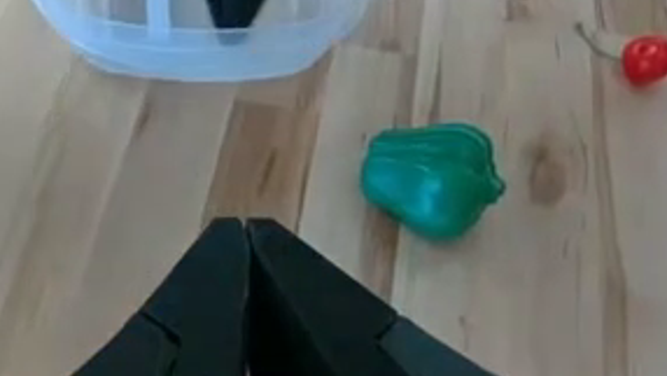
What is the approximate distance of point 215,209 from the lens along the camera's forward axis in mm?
344

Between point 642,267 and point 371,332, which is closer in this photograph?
point 371,332

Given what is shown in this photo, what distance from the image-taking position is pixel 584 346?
1.132 ft

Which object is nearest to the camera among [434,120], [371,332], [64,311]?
[371,332]

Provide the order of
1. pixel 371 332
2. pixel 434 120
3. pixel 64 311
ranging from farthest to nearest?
pixel 434 120 > pixel 64 311 > pixel 371 332

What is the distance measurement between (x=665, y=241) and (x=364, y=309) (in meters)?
0.327

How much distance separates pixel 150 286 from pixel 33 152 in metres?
0.088

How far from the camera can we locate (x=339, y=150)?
1.210 feet

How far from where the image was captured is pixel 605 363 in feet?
1.127

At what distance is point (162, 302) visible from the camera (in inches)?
3.03

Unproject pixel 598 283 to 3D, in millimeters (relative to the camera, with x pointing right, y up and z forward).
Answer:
(112, -40, 358)

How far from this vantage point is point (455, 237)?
0.345m

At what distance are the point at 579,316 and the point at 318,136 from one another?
137 mm

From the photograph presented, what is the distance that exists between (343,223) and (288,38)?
9.3 cm

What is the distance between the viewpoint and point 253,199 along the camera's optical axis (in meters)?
0.349

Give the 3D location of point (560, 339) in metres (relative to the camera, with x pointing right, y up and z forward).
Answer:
(0.092, -0.062, 0.345)

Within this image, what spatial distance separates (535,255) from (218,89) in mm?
164

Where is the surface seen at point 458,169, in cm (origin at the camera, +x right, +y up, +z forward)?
(5.0, 0.8, 33.1)

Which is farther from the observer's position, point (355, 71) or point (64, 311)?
point (355, 71)

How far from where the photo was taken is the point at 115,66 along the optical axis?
0.365m

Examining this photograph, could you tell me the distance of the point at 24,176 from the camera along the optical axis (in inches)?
13.20

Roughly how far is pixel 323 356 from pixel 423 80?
0.337 metres

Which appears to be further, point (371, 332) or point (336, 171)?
point (336, 171)
